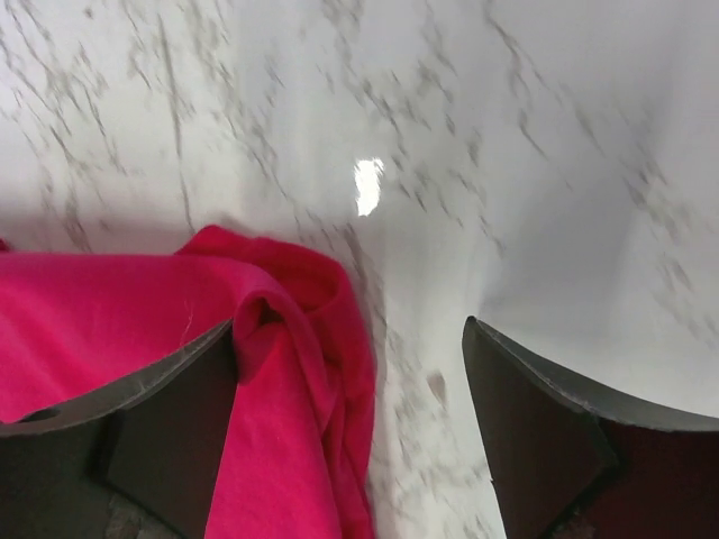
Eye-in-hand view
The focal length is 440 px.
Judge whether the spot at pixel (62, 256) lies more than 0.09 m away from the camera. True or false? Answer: true
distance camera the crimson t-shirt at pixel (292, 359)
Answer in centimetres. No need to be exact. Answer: I'd estimate 15 cm.
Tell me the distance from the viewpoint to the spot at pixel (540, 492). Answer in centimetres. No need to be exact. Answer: About 9 cm from the camera.
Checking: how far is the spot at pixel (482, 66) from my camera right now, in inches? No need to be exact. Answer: 5 in.
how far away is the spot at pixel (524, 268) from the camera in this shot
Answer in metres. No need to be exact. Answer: About 0.15 m from the camera.
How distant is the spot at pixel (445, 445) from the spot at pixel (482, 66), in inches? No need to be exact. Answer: 6 in or so.
